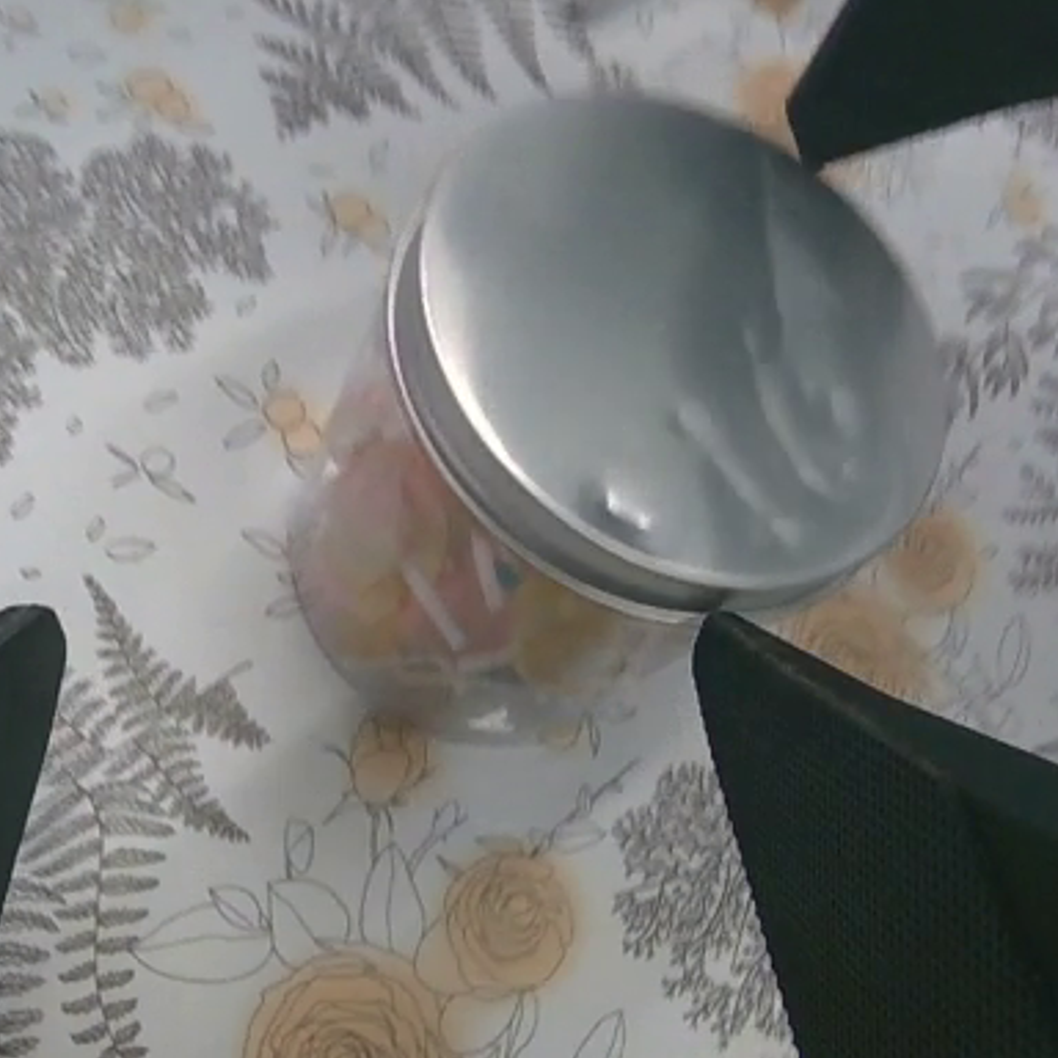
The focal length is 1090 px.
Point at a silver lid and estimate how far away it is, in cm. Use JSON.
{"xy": [668, 365], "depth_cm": 14.8}
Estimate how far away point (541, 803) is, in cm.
22.4
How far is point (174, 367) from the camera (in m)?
0.243
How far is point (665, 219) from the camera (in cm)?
15.9
